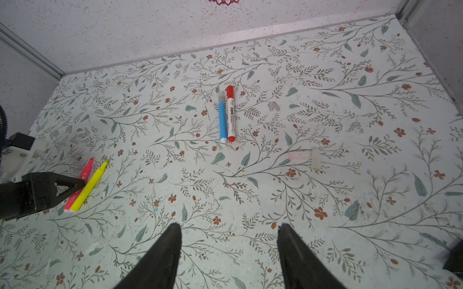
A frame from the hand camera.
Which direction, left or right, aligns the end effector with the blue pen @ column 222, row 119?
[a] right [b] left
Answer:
b
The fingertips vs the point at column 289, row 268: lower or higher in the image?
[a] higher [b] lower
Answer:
a
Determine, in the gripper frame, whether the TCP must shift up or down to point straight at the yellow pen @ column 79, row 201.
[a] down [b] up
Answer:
a
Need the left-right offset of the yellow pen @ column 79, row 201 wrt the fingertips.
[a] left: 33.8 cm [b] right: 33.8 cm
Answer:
a
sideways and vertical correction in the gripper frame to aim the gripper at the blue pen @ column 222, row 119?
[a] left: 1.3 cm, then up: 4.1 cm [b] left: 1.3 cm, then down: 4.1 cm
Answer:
b
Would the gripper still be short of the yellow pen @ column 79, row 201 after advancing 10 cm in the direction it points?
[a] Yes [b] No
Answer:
a
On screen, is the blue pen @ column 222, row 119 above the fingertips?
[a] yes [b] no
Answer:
a
